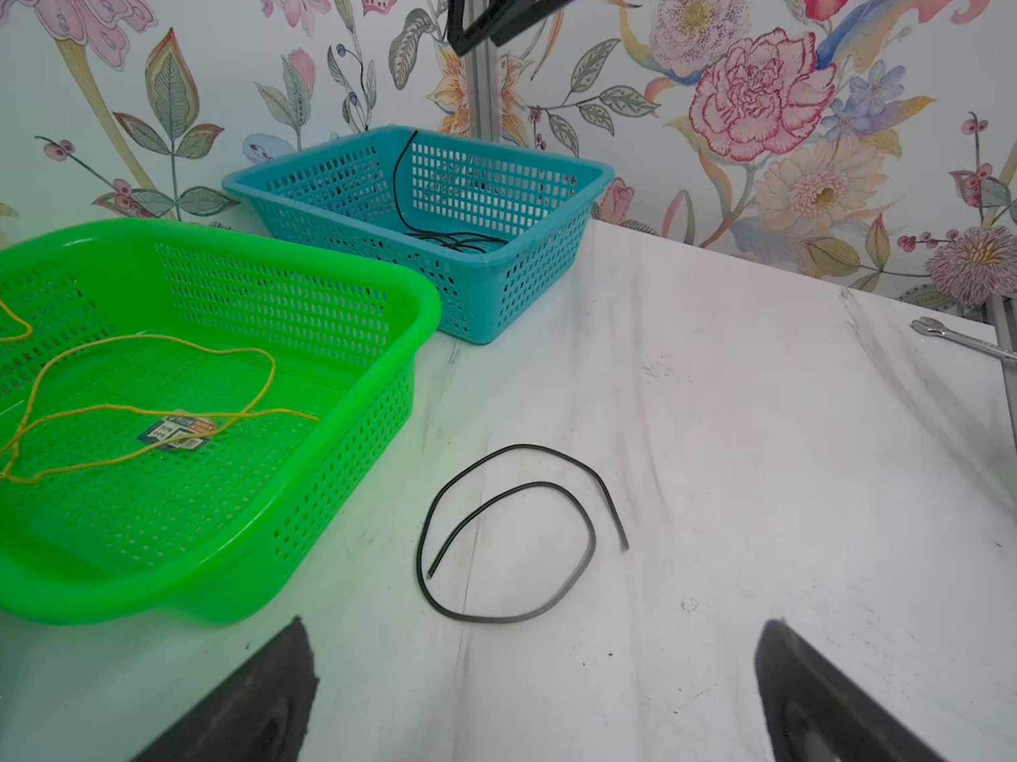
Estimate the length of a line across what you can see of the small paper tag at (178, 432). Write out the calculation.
True size ~ 5.3 cm
Endpoints: (144, 432), (213, 432)
Apparent size = 213 - 144 = 69 px
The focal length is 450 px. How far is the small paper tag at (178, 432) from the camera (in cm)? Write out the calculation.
Depth = focal length * true size / apparent size = 450 * 5.3 / 69 = 34.6 cm
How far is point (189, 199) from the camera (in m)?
0.466
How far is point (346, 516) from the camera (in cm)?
30.4
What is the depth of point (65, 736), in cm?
21.6
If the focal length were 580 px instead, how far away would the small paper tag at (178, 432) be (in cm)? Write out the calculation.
Depth = focal length * true size / apparent size = 580 * 5.3 / 69 = 44.6 cm
